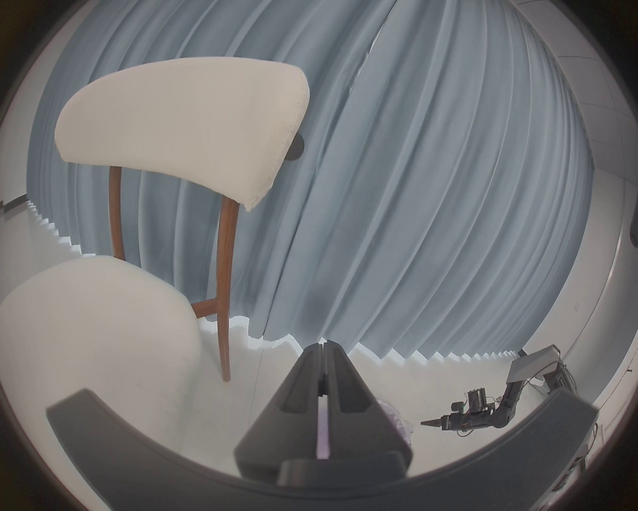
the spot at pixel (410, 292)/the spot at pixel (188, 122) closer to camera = spot at pixel (188, 122)
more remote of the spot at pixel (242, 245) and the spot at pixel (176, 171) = spot at pixel (242, 245)
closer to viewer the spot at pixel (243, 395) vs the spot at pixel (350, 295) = spot at pixel (243, 395)
